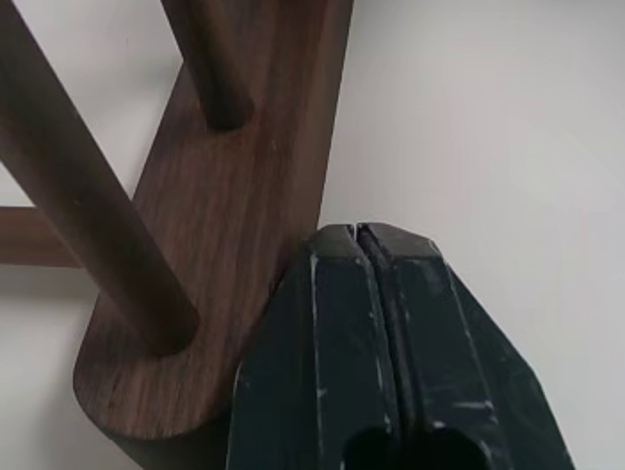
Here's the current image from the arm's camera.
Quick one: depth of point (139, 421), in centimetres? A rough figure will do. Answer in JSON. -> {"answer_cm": 8}
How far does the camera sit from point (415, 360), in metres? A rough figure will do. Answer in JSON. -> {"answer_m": 0.07}
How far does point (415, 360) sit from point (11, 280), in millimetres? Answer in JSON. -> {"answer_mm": 83}
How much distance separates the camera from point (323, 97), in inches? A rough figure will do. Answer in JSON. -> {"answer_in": 5}
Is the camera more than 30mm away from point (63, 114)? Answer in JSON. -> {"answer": true}
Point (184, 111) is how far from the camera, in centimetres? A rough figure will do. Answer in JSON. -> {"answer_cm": 11}
